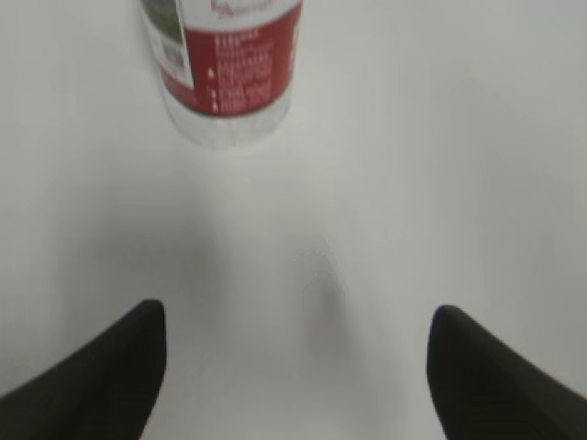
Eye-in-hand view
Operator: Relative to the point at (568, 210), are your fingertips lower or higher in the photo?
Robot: lower
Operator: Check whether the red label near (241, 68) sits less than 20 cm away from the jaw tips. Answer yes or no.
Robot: yes
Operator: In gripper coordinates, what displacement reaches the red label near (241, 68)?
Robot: 2.3 cm left, then 5.9 cm up, then 8.1 cm forward
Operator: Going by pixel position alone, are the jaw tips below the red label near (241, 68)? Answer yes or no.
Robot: yes
